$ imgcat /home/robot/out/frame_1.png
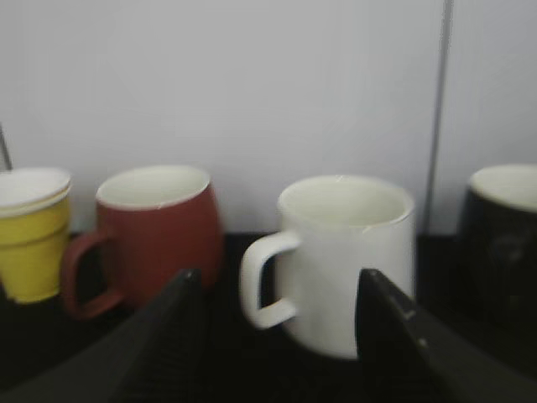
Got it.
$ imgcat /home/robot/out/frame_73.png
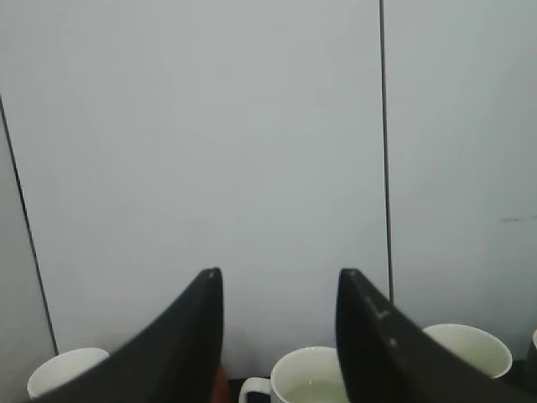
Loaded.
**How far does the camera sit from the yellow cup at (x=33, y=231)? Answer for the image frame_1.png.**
28.7cm.

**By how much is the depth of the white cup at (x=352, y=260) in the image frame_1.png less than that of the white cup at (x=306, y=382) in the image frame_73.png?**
17.3cm.

